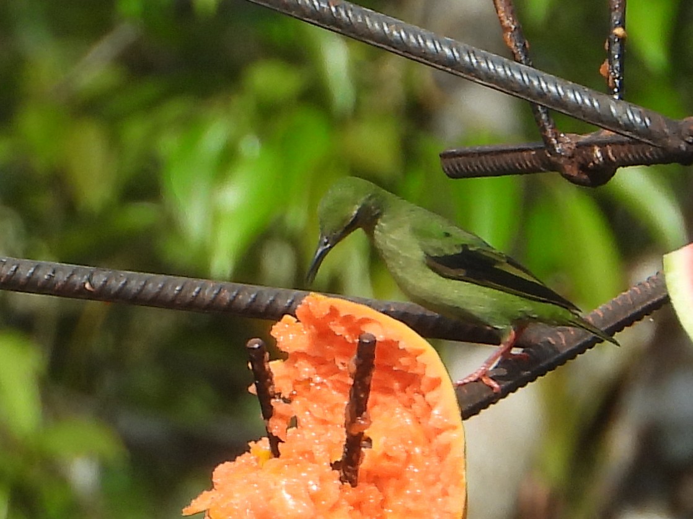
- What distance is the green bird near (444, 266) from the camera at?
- 43.5 centimeters
